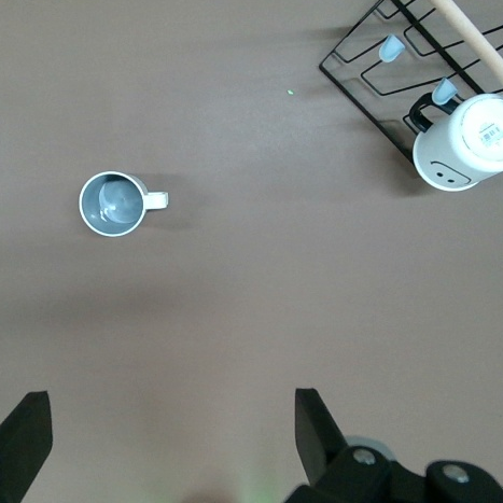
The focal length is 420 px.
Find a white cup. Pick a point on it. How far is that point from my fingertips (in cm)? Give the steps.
Where the fingertips would meet: pixel (173, 398), depth ≈ 16.4 cm
White cup: pixel (475, 143), depth ≈ 44.2 cm
Forward = object depth − fingertip depth = 44.2 − 16.4 = 27.8 cm
Right of the fingertips ≈ 30.5 cm
Down from the fingertips ≈ -16.9 cm
Total distance = √(forward² + right² + down²) = √(27.8² + 30.5² + (-16.9)²) = 44.6 cm
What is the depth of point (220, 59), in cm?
57.4
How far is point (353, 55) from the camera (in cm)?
57.1
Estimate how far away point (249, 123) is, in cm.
59.0
